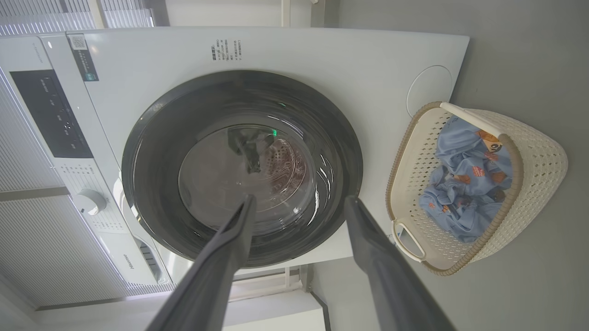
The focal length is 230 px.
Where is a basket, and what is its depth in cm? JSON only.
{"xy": [536, 153], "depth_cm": 27.2}
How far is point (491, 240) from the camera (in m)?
0.334
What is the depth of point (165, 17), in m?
0.939
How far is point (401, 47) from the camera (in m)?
0.402
